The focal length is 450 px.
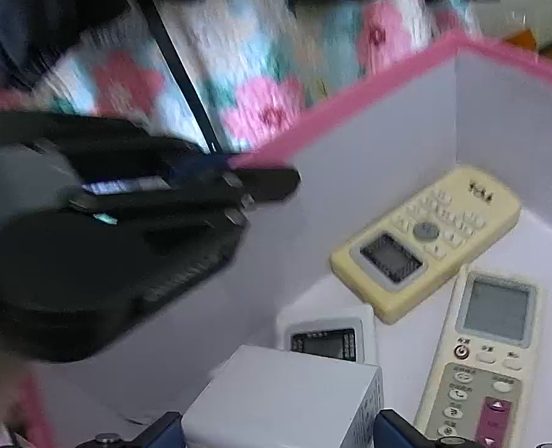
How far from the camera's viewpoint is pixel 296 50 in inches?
30.79

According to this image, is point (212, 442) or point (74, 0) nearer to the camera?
point (212, 442)

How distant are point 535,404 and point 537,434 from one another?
0.054 feet

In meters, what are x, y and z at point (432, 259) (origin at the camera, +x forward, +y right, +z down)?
(0.252, 0.089, 0.018)

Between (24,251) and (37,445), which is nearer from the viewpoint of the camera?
(24,251)

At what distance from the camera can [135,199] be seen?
0.142 metres

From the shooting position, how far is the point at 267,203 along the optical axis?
20.7 centimetres

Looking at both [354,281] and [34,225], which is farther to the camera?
[354,281]

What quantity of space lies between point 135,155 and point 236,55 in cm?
59.7

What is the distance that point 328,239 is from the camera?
0.880 feet

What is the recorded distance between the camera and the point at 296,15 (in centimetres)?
79.3

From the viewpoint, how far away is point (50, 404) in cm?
15.8

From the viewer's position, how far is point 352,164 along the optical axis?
0.248m

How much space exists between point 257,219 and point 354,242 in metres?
0.076

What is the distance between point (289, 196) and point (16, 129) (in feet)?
0.414

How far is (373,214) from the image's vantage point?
0.923 feet

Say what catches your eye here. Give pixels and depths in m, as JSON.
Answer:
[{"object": "white plug charger", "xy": [284, 420], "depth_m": 0.115}]

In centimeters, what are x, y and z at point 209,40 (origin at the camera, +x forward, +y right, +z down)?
(70.3, -10.5, -30.2)
